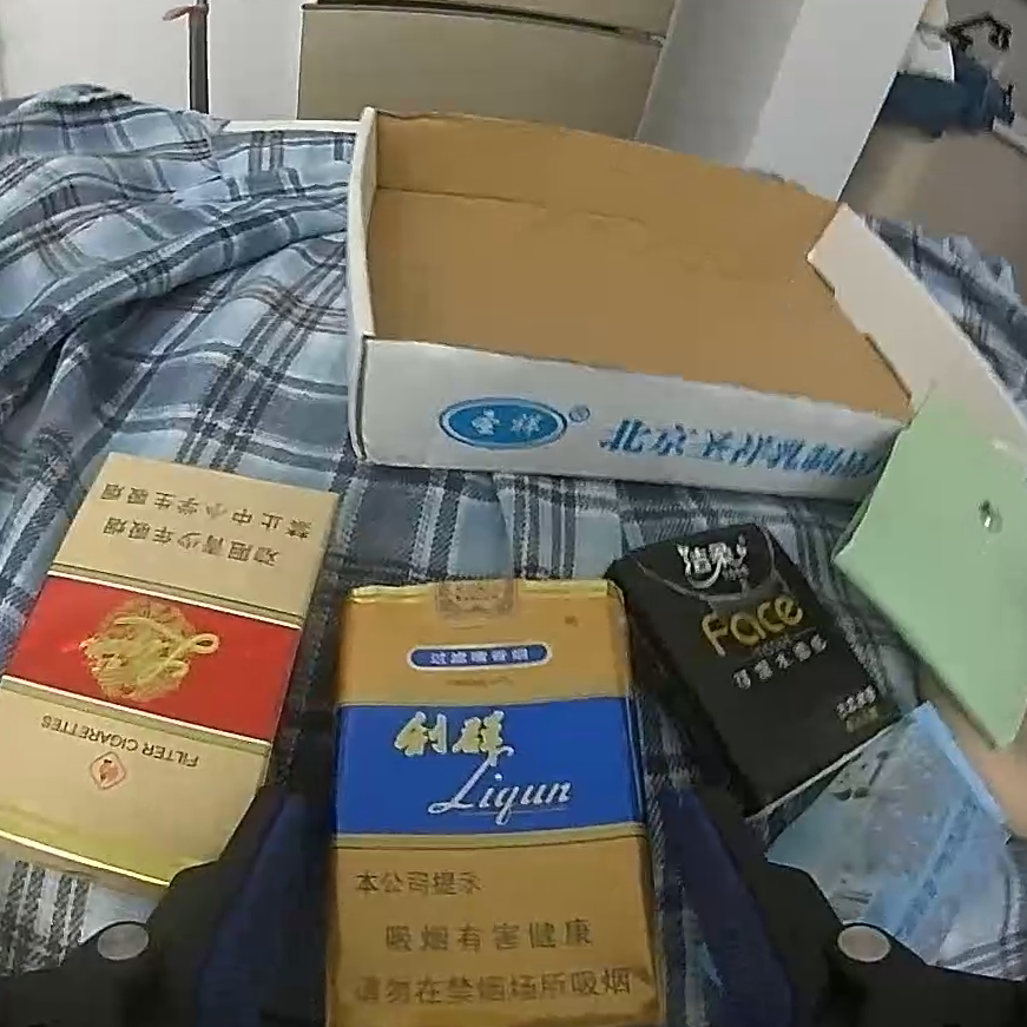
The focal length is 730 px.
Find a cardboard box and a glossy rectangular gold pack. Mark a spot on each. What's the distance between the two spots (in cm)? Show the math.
Cardboard box: pixel (124, 749), depth ~ 11.2 cm
Glossy rectangular gold pack: pixel (491, 871), depth ~ 10.9 cm
Difference in the image plane ~ 6.5 cm
Depth difference = 11.2 - 10.9 = 0.3 cm
Total distance = sqrt(difference in the image plane**2 + depth difference**2) = sqrt(6.5**2 + 0.3**2) = 6.5 cm
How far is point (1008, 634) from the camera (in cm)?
15.6
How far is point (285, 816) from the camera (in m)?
0.102
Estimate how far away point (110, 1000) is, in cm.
6.2
